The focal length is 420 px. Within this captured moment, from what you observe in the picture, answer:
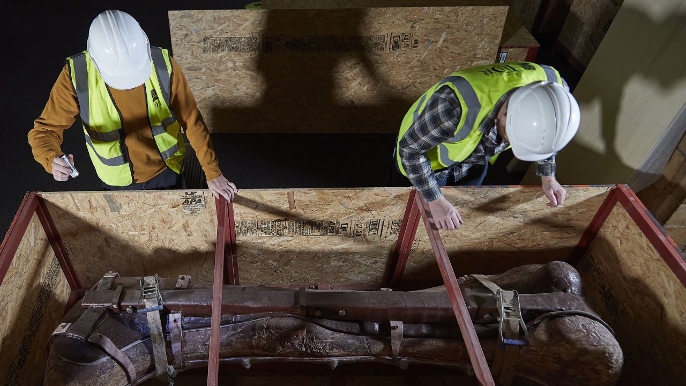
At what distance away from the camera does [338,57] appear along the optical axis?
13.9ft

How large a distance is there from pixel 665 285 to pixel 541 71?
1.38 meters

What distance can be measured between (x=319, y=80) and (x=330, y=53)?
33cm

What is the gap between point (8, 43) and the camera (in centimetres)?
577

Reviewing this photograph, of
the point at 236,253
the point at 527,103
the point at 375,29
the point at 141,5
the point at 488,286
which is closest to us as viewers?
the point at 527,103

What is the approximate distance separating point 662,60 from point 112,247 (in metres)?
3.99

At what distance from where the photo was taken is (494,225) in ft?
9.35

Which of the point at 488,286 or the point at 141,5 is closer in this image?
the point at 488,286

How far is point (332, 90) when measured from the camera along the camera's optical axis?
4496 millimetres

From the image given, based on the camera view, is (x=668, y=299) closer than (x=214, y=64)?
Yes

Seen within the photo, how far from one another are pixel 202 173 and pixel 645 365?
10.6 feet

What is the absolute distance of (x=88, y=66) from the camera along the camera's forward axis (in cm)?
215

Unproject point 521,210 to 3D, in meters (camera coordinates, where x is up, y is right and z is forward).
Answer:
(-0.12, 1.17, 2.76)

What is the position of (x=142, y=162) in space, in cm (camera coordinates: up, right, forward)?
(18, -119, 250)

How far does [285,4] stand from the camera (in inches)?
174

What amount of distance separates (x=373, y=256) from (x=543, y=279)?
1.12 metres

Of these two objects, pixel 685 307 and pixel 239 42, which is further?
pixel 239 42

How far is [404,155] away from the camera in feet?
7.50

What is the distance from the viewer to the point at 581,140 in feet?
12.0

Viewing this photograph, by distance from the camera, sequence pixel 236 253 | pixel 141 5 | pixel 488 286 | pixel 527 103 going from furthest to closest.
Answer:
pixel 141 5 > pixel 236 253 > pixel 488 286 > pixel 527 103

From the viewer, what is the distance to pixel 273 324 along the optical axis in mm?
2297

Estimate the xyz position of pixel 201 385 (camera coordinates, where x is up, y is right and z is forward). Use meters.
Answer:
(-1.17, -0.86, 2.55)

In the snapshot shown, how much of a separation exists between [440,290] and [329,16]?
275cm
